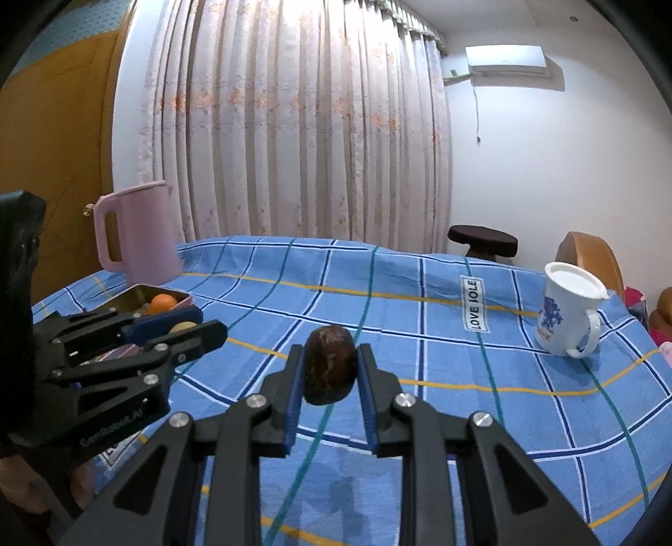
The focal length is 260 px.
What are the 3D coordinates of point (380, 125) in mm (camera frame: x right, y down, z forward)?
(364, -1116, 1497)

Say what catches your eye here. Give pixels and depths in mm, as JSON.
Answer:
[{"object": "dark brown oval fruit", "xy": [330, 363], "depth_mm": 110}]

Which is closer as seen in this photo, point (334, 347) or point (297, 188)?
point (334, 347)

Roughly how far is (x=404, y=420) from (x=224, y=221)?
3.948ft

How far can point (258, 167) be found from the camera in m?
1.152

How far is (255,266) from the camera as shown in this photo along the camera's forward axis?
46.3 cm

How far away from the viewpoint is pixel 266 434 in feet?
0.220

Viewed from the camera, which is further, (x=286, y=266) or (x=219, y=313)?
(x=286, y=266)

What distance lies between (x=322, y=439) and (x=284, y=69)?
5.054 feet

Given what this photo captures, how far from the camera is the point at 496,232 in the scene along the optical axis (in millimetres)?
1857

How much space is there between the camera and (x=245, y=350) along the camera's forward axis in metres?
0.271

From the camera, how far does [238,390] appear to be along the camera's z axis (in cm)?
21.4

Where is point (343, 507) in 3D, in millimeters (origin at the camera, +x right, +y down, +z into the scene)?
(10, 137, 116)

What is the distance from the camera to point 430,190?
2011mm

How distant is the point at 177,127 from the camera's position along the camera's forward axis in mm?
804

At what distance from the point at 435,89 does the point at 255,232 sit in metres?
2.118

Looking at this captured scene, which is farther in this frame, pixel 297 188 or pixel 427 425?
pixel 297 188

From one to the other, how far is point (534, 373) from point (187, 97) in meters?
1.411
